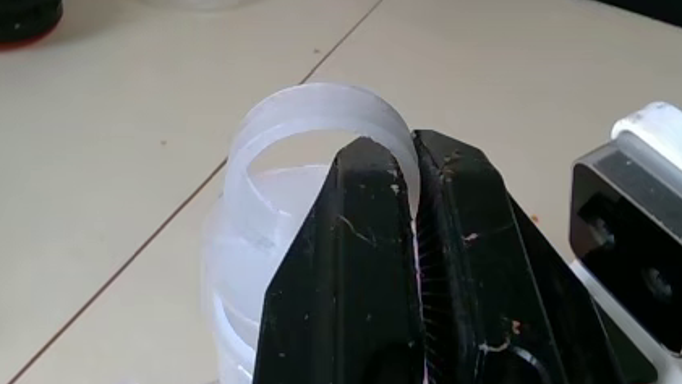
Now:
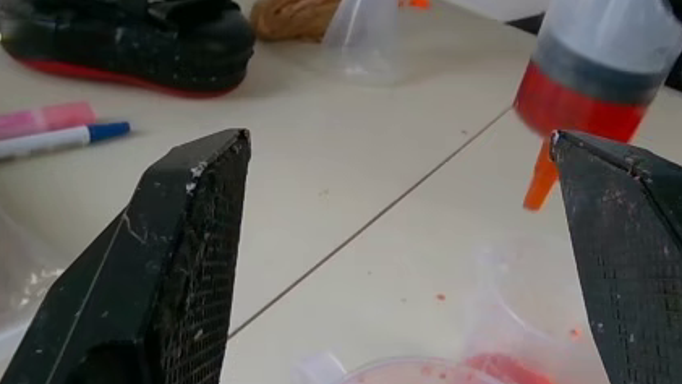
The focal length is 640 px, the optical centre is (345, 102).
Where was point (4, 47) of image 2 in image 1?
out of view
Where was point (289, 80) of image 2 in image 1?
[115, 14]
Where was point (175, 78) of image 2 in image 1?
out of view
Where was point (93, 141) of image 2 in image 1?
out of view
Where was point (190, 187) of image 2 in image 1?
on the gripper
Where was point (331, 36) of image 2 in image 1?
out of view
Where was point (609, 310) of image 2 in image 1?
on the gripper
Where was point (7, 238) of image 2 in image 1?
out of view
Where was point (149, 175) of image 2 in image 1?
on the gripper
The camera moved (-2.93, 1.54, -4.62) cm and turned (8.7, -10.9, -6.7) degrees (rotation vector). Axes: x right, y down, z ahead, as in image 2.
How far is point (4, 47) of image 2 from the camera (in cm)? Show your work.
Match in image 1: out of view, so can't triangulate
Depth by eye ≈ 54.3 cm
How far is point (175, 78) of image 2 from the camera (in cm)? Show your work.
Match in image 1: out of view, so can't triangulate
Depth by eye ≈ 52.8 cm
